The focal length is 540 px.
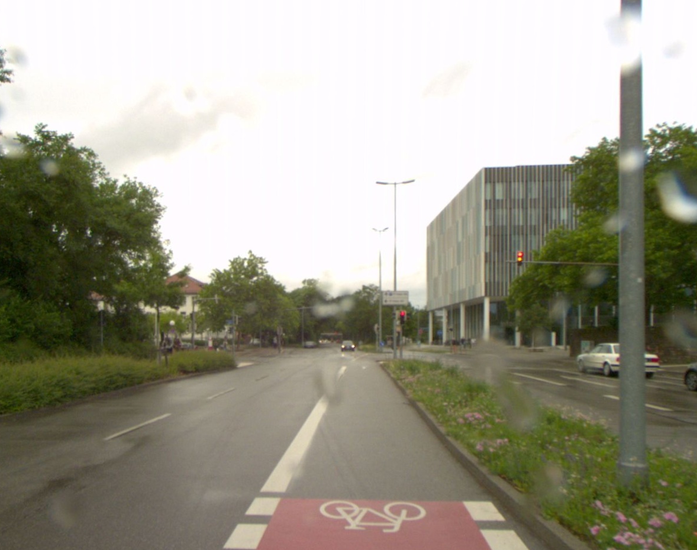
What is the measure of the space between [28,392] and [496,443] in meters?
9.53

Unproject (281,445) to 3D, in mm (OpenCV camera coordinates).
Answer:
(-1100, 2656, 8082)

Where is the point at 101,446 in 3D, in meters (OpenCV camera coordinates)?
(-4.04, 2.75, 7.93)

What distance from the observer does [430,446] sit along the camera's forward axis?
25.9ft

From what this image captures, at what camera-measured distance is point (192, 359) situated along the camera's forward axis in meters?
23.5

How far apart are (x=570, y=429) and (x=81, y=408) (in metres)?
10.8

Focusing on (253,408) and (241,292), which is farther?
(241,292)

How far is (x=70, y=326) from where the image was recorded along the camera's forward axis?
26.5 meters

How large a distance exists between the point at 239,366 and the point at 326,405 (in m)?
18.7

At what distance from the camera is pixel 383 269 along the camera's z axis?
2556 inches

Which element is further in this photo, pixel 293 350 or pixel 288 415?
pixel 293 350

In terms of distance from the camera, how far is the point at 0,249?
2406cm

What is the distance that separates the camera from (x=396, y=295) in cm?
3800

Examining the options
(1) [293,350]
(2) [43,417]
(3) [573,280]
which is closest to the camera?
(2) [43,417]

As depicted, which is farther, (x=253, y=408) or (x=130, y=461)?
(x=253, y=408)

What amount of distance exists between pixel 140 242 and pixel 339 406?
74.1 ft

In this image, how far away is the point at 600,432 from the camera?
7893mm

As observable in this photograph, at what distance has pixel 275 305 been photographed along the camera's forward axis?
69620 mm

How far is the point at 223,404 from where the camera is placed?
13.3m

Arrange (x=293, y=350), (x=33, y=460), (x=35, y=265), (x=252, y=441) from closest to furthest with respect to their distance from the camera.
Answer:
(x=33, y=460), (x=252, y=441), (x=35, y=265), (x=293, y=350)

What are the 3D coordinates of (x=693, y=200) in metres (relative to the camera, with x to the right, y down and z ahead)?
(20.26, -4.10, 37.21)

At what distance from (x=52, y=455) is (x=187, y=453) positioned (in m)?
2.07

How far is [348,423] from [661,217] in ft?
116
